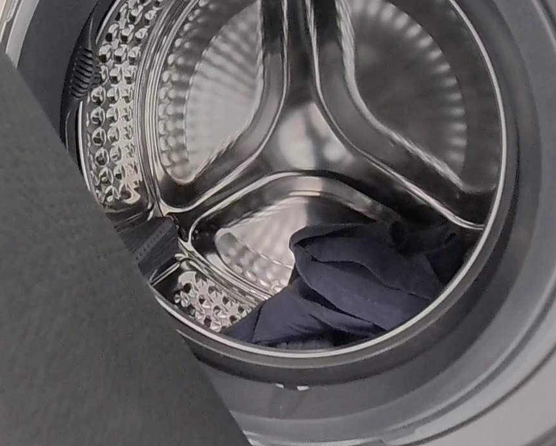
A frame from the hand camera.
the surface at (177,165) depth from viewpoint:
19.2 in
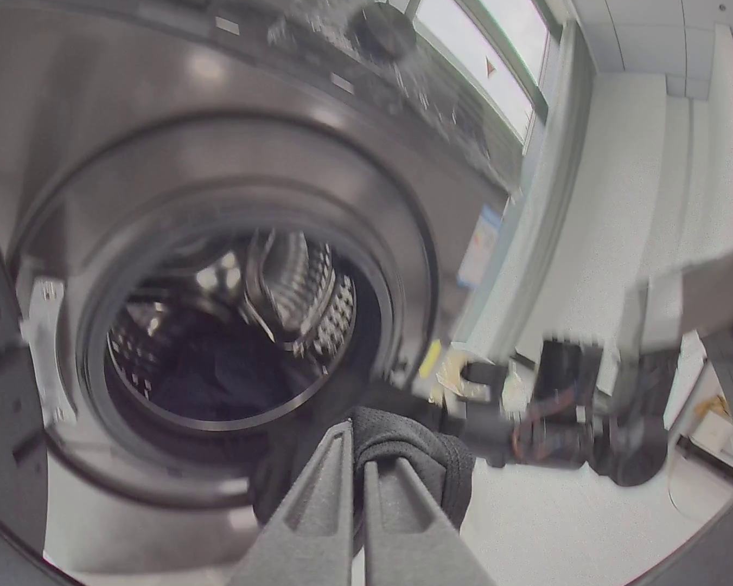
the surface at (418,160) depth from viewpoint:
9.9 in
